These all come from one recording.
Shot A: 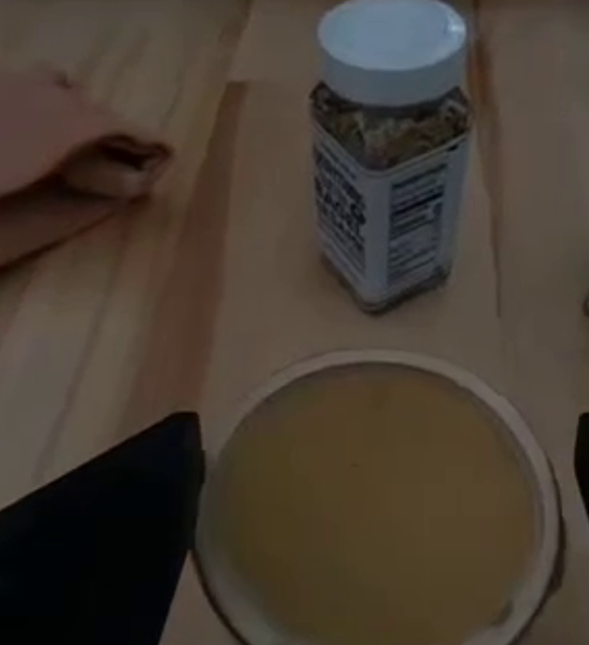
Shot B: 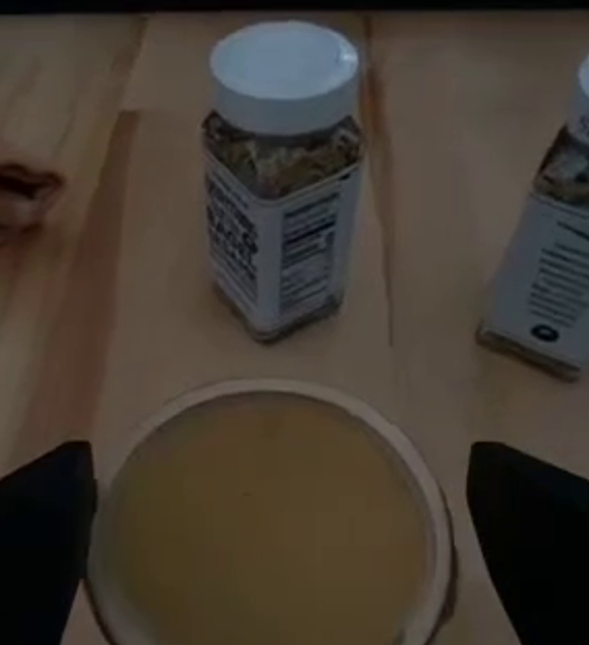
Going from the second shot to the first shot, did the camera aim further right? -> no
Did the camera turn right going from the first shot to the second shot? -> yes
